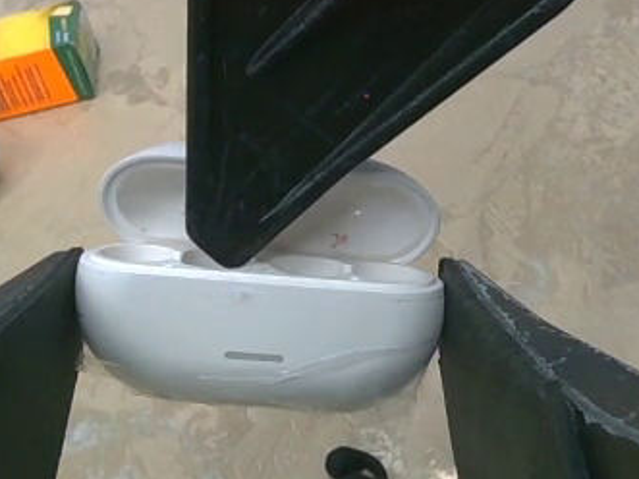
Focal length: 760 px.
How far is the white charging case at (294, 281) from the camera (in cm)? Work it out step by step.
Physical span ≈ 6.4 cm
Opposite edges: (80, 263), (442, 295)
Span in the image = √((442 − 80)² + (295 − 263)²) = 363 px
Distance from the camera = focal length × physical span / span in the image = 760 × 6.4 / 363 = 13.4 cm
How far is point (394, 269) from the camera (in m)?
0.14
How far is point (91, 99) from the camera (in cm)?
54.3
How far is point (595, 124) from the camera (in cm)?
43.3
